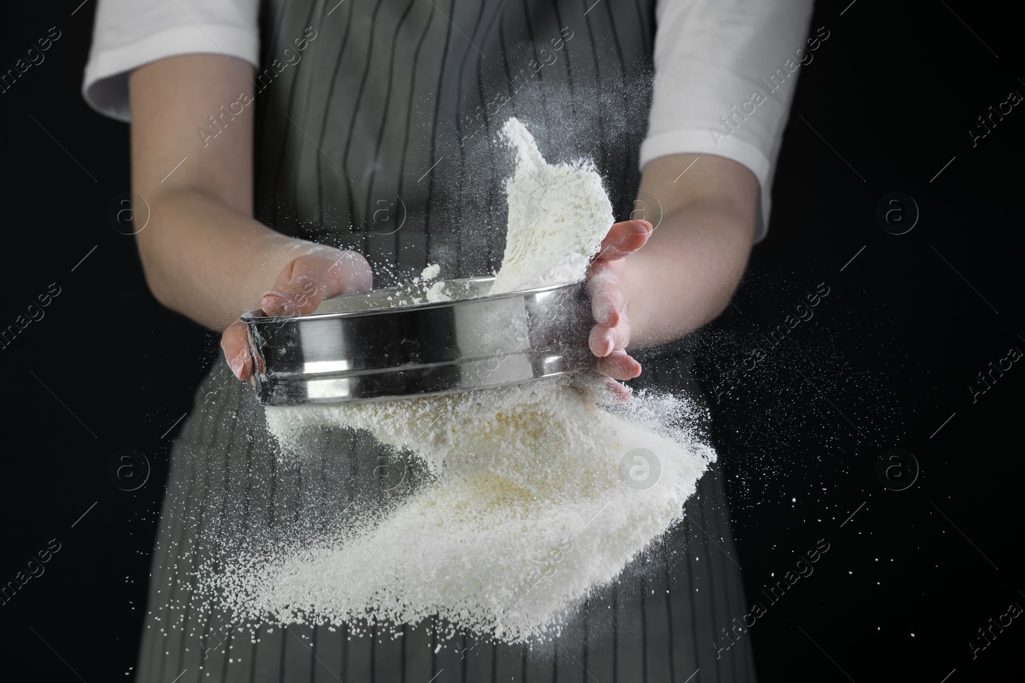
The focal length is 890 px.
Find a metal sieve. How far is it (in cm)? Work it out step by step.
Location: (420, 342)
Edges: (254, 351), (592, 324)
Apparent span = √((592 - 254)² + (351 - 324)²) = 339 px
Physical span ≈ 20.5 cm
Depth = focal length × physical span / apparent span = 890 × 20.5 / 339 = 53.8 cm
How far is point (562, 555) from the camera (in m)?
0.66
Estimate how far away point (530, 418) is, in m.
0.64
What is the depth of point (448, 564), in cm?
64.5
